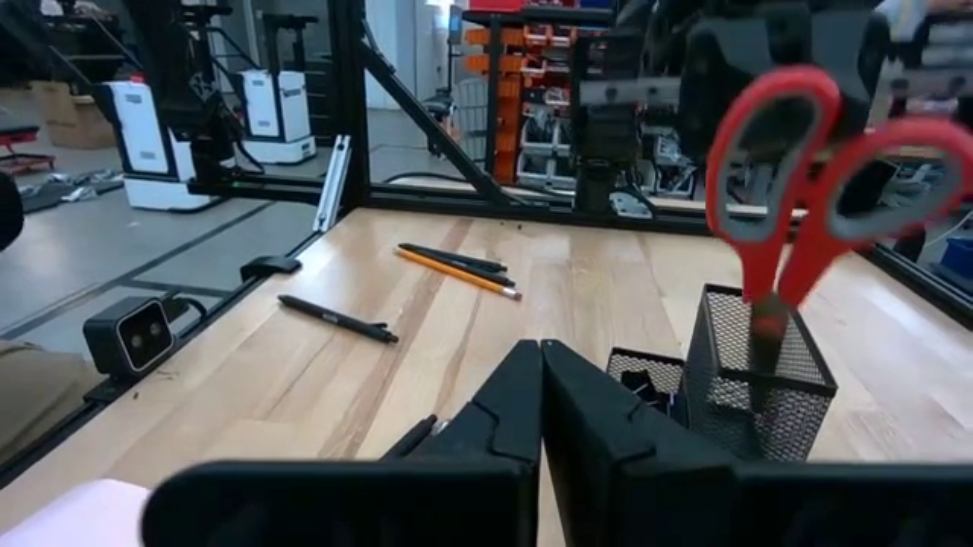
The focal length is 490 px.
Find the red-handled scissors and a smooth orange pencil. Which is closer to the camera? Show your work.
Red-handled scissors: pixel (832, 234), depth ≈ 17.0 cm
Smooth orange pencil: pixel (444, 268), depth ≈ 55.4 cm
Depths: 17.0 < 55.4
Closer: red-handled scissors
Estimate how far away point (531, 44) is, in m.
2.313
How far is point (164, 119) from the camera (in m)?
0.704
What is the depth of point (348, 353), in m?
0.404
